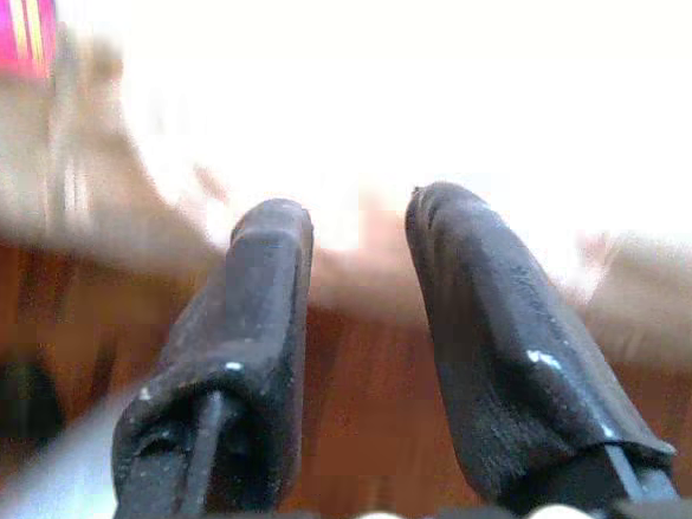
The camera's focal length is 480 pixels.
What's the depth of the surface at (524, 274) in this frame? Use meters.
0.063

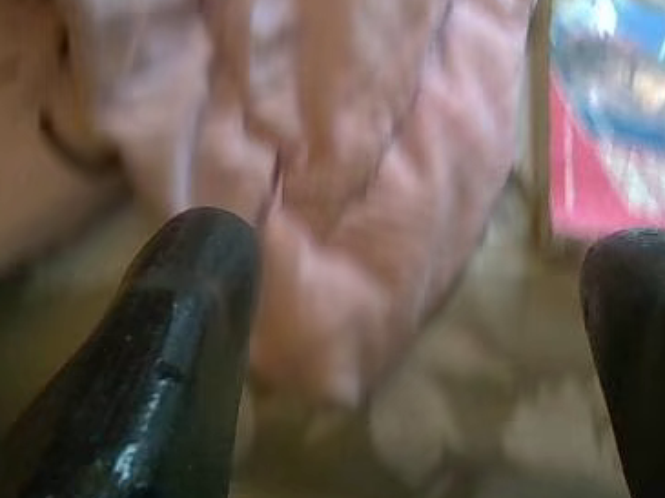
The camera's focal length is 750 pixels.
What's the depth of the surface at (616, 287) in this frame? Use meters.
0.092

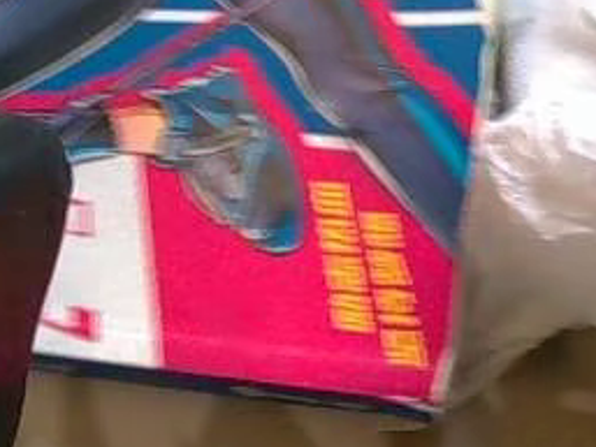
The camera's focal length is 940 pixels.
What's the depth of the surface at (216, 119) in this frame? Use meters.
0.183

